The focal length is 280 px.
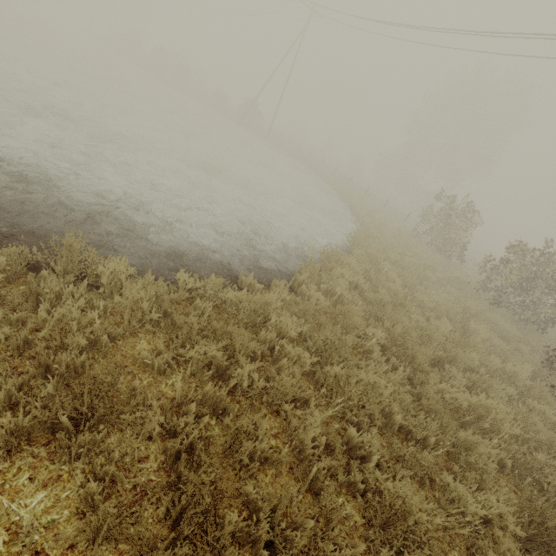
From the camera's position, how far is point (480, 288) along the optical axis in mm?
13711

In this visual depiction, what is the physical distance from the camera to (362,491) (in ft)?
9.61

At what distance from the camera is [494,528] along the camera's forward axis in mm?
3150

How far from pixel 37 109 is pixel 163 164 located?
3777 mm

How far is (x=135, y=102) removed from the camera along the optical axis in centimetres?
1667

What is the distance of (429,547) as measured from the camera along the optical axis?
2.73 meters

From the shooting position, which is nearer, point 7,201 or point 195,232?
point 7,201

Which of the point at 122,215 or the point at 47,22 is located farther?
the point at 47,22

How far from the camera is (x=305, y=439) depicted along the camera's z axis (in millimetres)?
3006

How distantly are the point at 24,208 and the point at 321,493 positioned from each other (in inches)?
226

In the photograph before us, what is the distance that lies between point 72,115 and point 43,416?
439 inches

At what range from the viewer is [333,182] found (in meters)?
25.1

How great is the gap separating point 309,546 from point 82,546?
1.80 m

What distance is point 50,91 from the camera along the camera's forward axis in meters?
10.7

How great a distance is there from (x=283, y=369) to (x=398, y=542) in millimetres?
1987

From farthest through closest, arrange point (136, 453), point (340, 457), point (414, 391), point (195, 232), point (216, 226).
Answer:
1. point (216, 226)
2. point (195, 232)
3. point (414, 391)
4. point (340, 457)
5. point (136, 453)

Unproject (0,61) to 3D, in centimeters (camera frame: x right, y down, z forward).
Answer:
(-1105, -863, 1106)

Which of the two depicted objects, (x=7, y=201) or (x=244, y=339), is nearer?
(x=244, y=339)

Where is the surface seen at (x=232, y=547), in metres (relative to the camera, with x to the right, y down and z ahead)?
(-0.29, 1.71, 1.77)

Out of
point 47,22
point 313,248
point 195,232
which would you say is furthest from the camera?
point 47,22
